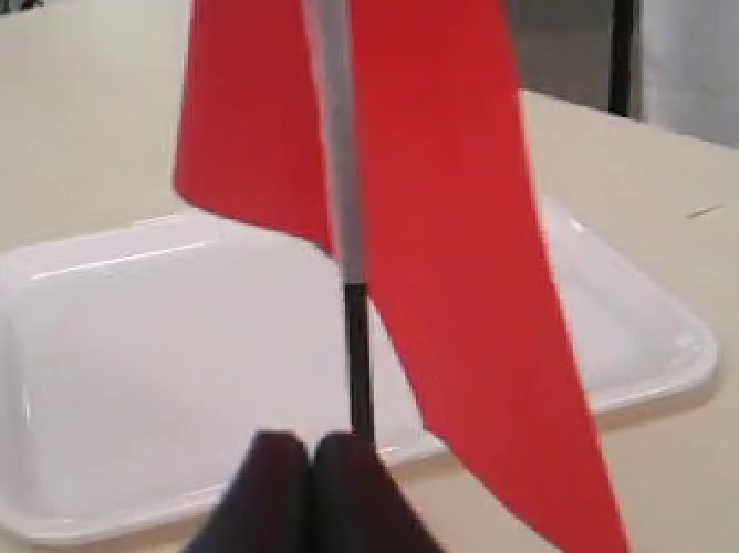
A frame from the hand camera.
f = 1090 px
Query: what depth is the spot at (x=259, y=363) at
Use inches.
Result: 16.5 in
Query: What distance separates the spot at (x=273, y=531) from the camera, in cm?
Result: 9.5 cm
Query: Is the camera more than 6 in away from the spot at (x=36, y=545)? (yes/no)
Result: yes
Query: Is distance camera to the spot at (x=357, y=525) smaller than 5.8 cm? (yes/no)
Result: no
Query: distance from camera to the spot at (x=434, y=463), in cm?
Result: 36.6 cm
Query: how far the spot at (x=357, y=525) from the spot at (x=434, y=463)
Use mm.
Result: 274 mm
